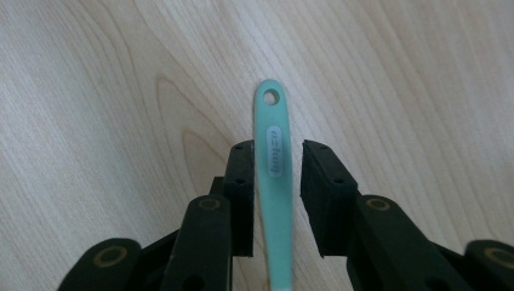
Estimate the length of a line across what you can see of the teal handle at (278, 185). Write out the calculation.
True span ≈ 1.7 cm
Edge pixels: (258, 185), (291, 185)
Apparent span = 291 - 258 = 33 px
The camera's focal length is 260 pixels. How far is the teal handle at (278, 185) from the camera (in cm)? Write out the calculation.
Distance = focal length × true span / apparent span = 260 × 1.7 / 33 = 13.4 cm
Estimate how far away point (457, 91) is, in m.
0.143
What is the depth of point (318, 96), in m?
0.136
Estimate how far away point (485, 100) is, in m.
0.145
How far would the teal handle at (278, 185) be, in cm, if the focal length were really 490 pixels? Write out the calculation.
Distance = focal length × true span / apparent span = 490 × 1.7 / 33 = 25.2 cm
